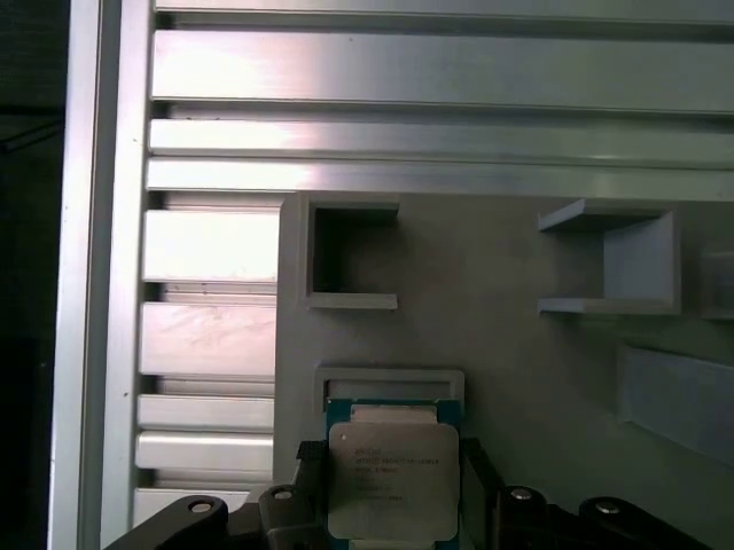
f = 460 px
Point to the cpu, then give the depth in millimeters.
(395, 481), 146 millimeters
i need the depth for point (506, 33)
Point (506, 33) sits about 199 millimeters away.
